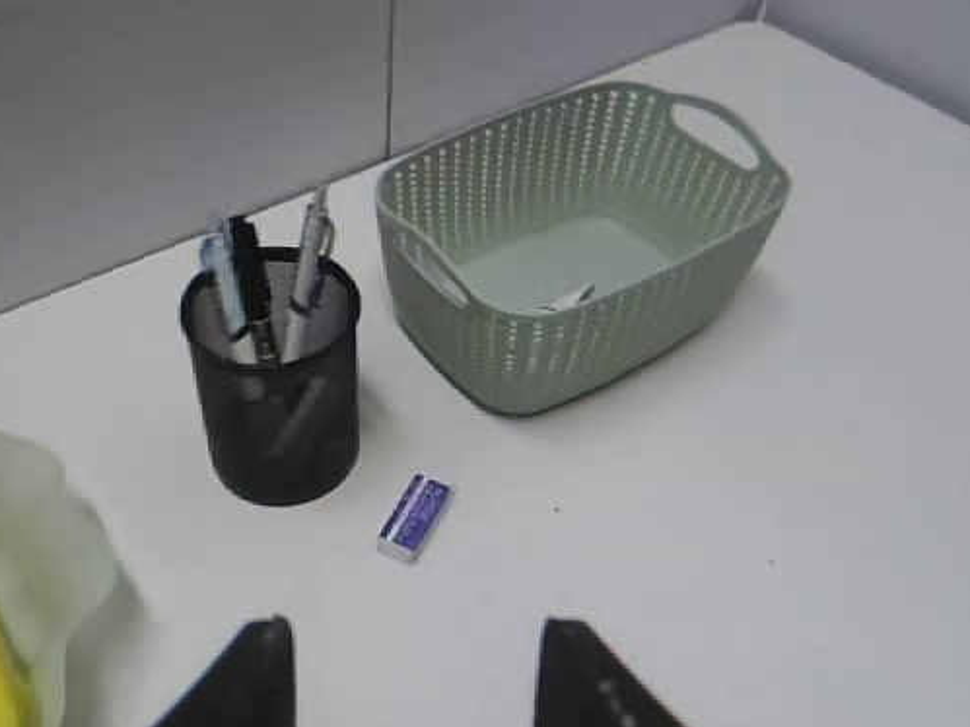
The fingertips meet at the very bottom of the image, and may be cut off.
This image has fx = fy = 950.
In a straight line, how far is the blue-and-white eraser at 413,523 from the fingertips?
33.7cm
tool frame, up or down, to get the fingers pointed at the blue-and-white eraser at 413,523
down
